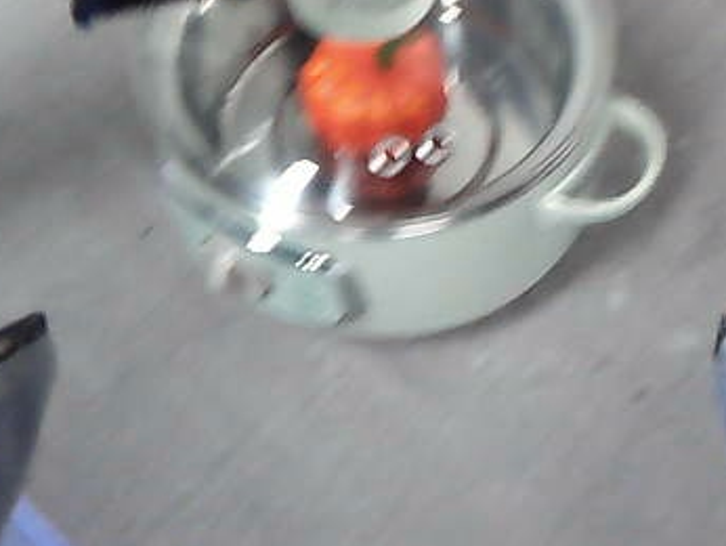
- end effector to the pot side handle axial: 12.5 inches
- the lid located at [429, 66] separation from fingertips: 14.6 inches
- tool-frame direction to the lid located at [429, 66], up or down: down
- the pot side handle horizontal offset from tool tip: right by 4.7 inches
